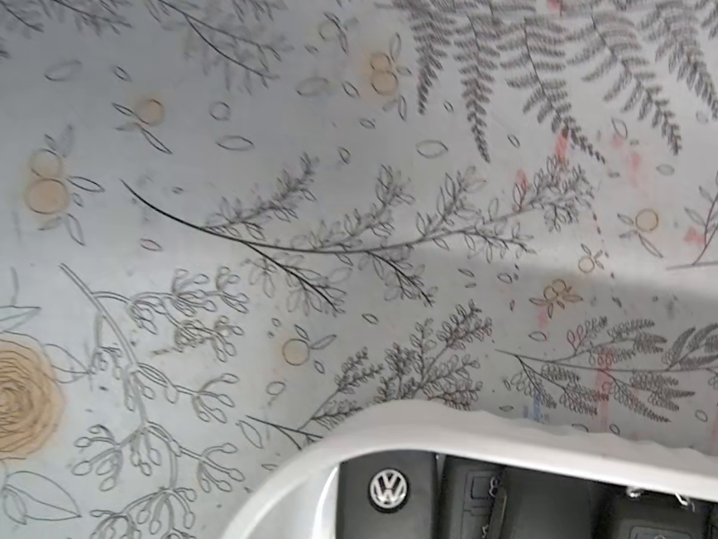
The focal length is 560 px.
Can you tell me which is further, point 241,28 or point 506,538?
point 241,28

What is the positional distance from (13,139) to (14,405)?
0.083 meters

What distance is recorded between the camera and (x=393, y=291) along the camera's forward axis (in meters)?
0.202

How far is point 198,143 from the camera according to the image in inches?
8.09

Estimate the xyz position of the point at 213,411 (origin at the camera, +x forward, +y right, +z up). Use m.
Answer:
(0.211, -0.047, -0.046)

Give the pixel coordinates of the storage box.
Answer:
[601, 447]

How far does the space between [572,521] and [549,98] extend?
0.137 meters

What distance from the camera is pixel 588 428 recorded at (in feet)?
0.647

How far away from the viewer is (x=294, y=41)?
200 millimetres

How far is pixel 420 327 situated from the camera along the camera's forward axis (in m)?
0.201

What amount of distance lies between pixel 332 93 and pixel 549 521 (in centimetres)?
15.5

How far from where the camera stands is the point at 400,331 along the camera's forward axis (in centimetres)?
20.2

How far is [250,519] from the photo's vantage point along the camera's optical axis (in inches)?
5.63

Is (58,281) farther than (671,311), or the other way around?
(58,281)

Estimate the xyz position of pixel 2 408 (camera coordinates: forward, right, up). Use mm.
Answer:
(218, -115, -43)

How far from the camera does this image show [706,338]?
7.49 inches

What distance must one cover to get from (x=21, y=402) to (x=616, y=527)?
0.672 feet
